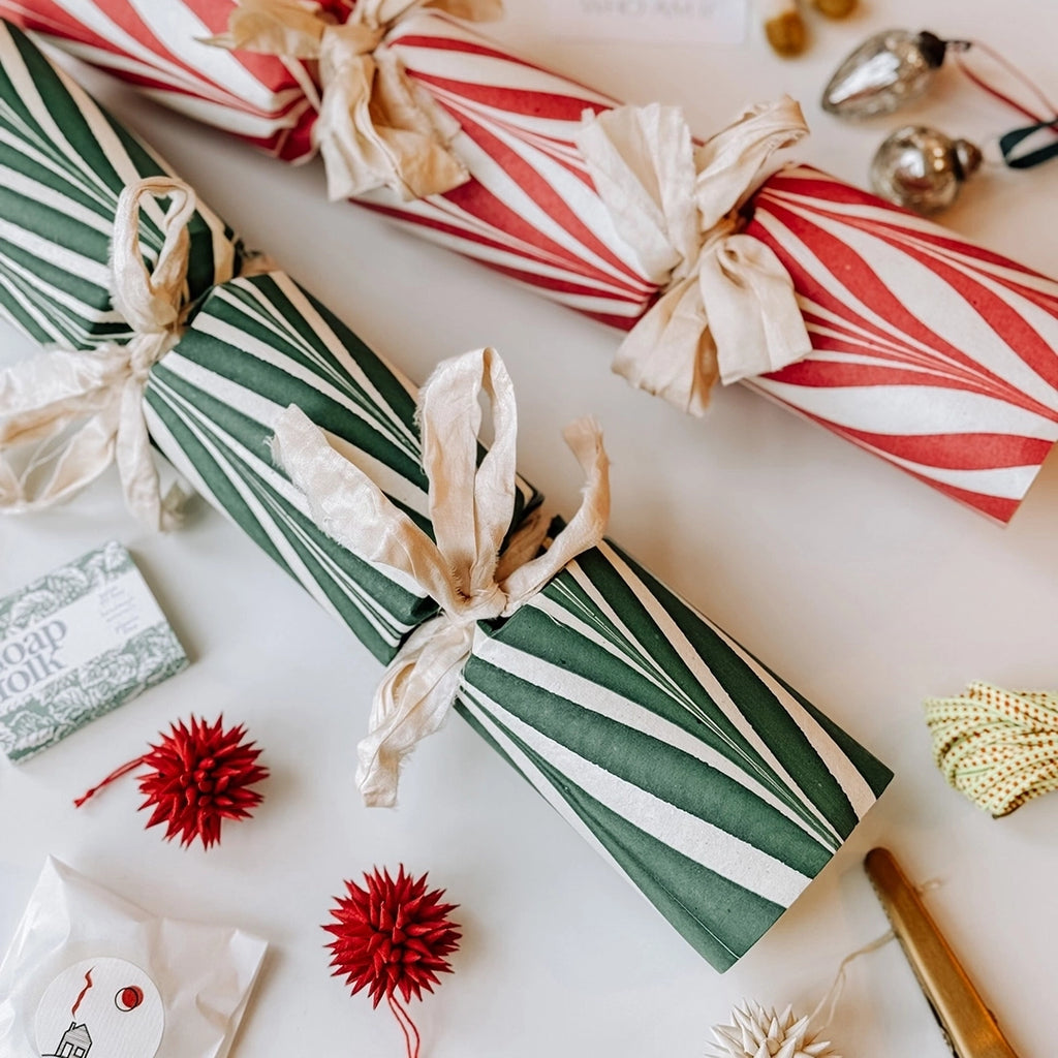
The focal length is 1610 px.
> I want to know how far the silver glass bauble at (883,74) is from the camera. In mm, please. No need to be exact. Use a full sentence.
The silver glass bauble at (883,74) is at a depth of 644 mm.
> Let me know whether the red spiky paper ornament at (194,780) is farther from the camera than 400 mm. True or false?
true
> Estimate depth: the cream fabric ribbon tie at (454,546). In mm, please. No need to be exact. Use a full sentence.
From where the picture was taken, the cream fabric ribbon tie at (454,546) is about 538 mm away.
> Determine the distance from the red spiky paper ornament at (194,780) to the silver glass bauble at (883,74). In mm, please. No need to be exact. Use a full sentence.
From the red spiky paper ornament at (194,780) to the silver glass bauble at (883,74) it is 383 mm.
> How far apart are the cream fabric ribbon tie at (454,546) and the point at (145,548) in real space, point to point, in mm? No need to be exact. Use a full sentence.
The estimated distance from the point at (145,548) to the cream fabric ribbon tie at (454,546) is 156 mm.
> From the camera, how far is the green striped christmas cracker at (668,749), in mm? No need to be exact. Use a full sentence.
The camera depth at the green striped christmas cracker at (668,749) is 536 mm.
